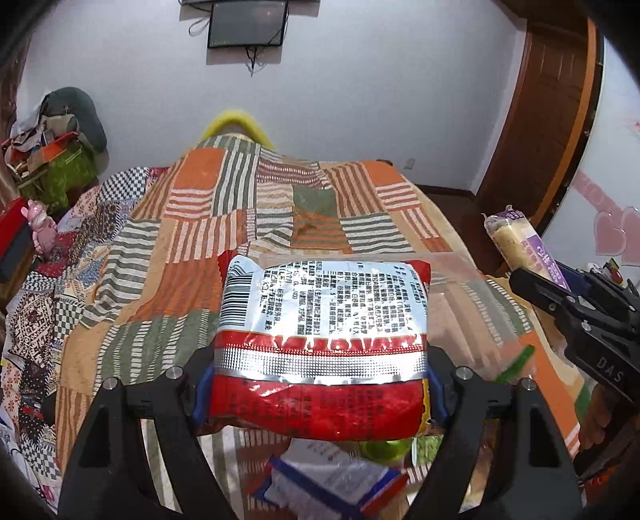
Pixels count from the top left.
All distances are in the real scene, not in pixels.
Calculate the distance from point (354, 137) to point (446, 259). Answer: 1.333m.
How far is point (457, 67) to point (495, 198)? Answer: 1.166m.
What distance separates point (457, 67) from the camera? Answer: 1.155m.
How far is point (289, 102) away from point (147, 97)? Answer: 0.865m.
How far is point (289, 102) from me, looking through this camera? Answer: 1.218m.
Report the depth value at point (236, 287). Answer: 0.089m.
